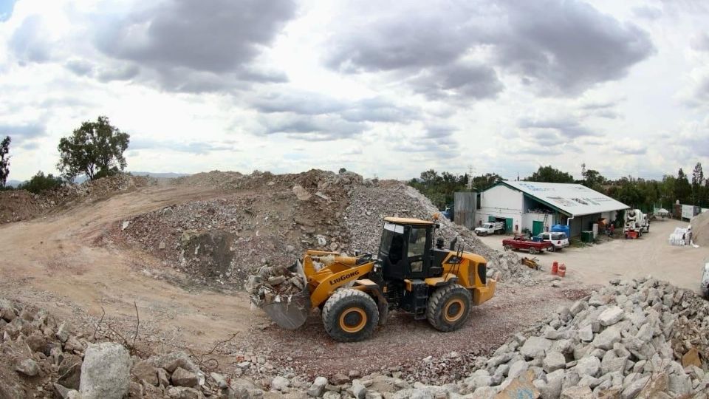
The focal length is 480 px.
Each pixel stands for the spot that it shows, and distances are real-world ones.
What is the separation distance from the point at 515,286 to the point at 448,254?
5269mm

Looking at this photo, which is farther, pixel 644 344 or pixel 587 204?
pixel 587 204

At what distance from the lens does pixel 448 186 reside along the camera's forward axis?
164ft

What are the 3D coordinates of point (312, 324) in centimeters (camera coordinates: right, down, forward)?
(-87, 254, 984)

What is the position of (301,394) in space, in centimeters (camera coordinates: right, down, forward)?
(-79, 293, 723)

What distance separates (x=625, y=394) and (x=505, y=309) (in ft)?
17.9

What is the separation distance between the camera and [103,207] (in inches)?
787

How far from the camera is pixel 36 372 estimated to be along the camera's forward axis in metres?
4.88

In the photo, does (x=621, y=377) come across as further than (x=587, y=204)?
No

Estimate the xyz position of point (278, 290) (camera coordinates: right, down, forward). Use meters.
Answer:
(-1.52, 1.81, 9.57)

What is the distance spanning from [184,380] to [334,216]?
11.5 metres

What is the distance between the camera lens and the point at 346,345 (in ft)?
29.5

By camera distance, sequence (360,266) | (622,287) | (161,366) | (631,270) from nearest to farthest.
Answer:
(161,366)
(360,266)
(622,287)
(631,270)

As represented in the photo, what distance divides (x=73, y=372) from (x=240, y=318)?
5529mm

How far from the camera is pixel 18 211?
66.6 feet

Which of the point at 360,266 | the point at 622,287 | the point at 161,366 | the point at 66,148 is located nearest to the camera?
the point at 161,366

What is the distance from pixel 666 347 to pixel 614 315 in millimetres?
935

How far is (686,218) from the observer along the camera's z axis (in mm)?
45438

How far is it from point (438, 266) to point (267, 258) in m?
5.99

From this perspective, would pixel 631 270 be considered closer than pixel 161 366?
No

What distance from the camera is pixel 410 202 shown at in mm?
18406

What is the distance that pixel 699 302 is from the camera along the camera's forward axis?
487 inches

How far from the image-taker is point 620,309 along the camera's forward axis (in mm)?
9328
